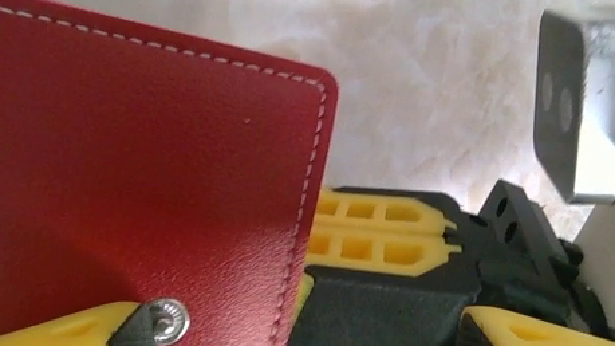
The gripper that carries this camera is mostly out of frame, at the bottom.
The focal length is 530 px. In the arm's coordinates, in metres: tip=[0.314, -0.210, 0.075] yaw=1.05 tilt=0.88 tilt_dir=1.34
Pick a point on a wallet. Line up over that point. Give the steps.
Wallet: at (81, 173)
Spot straight below the gripper: (119, 235)
Error right in the picture ~ -0.022 m
Error up in the picture ~ 0.028 m
Picture right, in the arm's axes = (cos(yaw), sin(yaw)) = (cos(1.05), sin(1.05)) = (0.498, 0.867)
Picture up, in the arm's axes = (-sin(yaw), cos(yaw)) = (-0.867, 0.498)
Move = error right * picture right + error up * picture up = -0.022 * (0.498, 0.867) + 0.028 * (-0.867, 0.498) = (-0.035, -0.005) m
New position = tip + move = (0.314, -0.210) + (-0.035, -0.005) = (0.279, -0.215) m
Length of the move = sqrt((-0.035)**2 + (-0.005)**2) = 0.035 m
Lined up already (within 0.02 m)? 0.035 >= 0.02, so no
